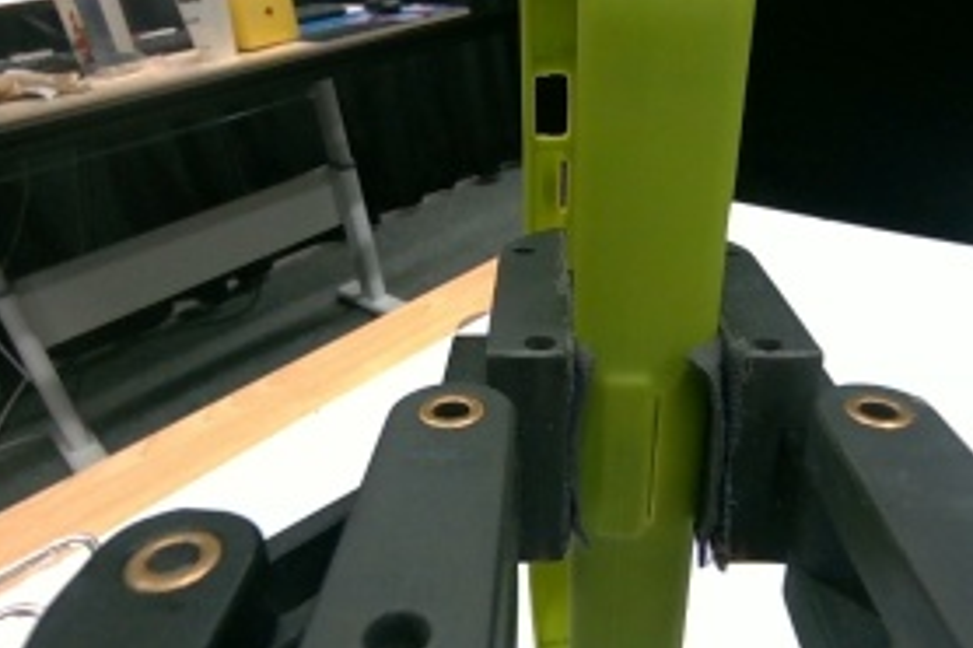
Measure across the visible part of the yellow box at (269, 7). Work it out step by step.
Real size ≈ 9.8 cm
Opposite edges: (234, 14), (292, 3)
Apparent size = √((292 - 234)² + (14 - 3)²) = 59 px
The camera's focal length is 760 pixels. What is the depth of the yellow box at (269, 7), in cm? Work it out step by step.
Depth = focal length · real size / apparent size = 760 · 9.8 / 59 = 126.2 cm
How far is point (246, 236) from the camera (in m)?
1.78
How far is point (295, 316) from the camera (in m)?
2.02
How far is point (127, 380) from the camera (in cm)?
181.5
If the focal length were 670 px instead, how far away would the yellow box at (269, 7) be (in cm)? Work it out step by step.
Depth = focal length · real size / apparent size = 670 · 9.8 / 59 = 111.3 cm
